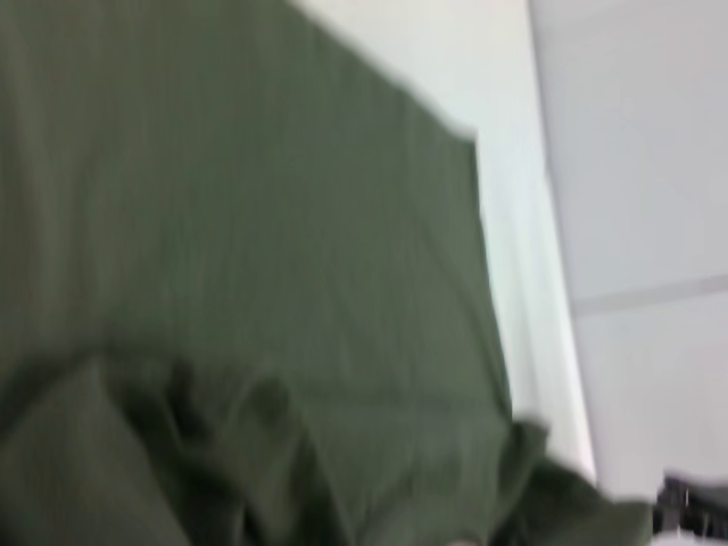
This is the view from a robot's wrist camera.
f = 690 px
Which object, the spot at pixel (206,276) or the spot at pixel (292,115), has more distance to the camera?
the spot at pixel (292,115)
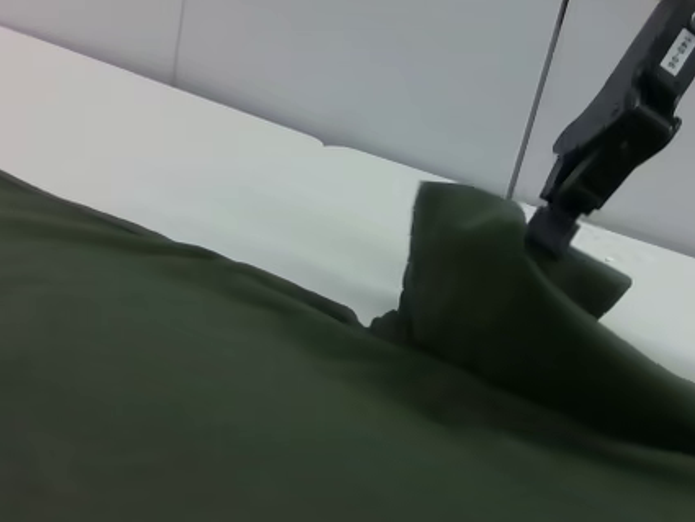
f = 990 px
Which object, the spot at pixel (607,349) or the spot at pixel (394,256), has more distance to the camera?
the spot at pixel (394,256)
